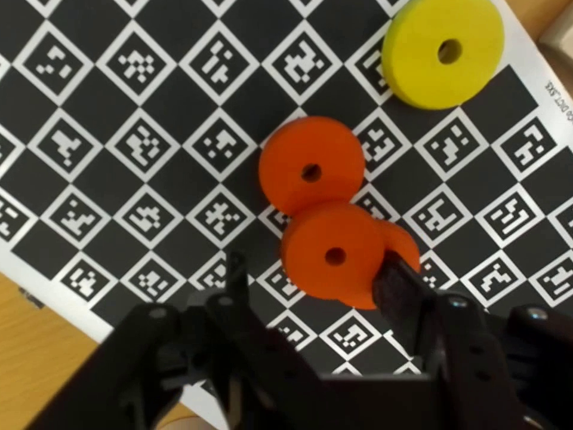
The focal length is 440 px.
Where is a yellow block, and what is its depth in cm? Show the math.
Position in the image: (445, 71)
Edges: (381, 54), (502, 54)
Span in pixels = 502 - 381 = 121 px
Physical span ~ 3.7 cm
Depth = focal length * physical span / span in pixels = 440 * 3.7 / 121 = 13.5 cm
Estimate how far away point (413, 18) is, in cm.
13.5
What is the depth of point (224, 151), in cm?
16.0
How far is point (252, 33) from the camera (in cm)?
14.5
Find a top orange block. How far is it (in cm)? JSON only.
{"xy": [320, 242], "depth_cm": 15.1}
